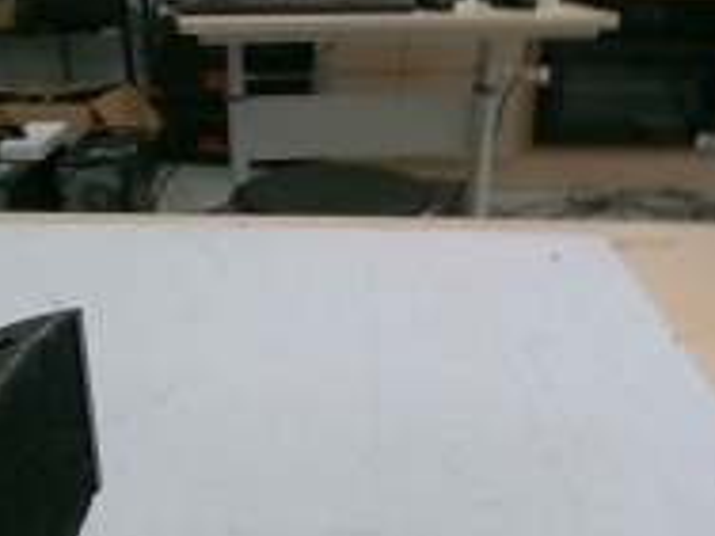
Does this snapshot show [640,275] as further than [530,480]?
Yes

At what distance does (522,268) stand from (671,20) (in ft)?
8.187

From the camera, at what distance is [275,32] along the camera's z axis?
1.458 meters

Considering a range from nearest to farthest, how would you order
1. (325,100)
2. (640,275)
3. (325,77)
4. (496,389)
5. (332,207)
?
(496,389) < (640,275) < (332,207) < (325,100) < (325,77)

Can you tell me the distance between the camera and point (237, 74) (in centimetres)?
188.1

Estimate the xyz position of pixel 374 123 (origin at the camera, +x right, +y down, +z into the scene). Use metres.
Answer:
(0.040, -0.347, 2.030)

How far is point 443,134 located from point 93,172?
848 mm

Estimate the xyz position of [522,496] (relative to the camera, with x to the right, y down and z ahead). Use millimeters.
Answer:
(49, 68, 243)

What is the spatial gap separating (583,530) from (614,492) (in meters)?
0.022

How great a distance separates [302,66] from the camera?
281.5 cm

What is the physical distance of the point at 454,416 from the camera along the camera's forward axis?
0.933 feet

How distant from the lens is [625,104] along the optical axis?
2.711 metres

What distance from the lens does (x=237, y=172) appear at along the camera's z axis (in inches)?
77.05

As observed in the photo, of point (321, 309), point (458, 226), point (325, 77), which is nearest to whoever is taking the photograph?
point (321, 309)

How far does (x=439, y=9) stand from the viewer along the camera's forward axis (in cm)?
162.2

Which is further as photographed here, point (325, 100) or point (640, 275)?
point (325, 100)

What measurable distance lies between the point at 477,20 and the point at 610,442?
1353 mm

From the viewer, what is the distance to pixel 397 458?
260 millimetres

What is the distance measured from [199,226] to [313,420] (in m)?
0.206

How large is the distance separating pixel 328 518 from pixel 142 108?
2829 mm

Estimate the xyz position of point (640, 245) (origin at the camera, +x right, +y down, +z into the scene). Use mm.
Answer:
(156, -12, 462)

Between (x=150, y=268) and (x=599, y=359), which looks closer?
(x=599, y=359)

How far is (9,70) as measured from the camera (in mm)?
3292
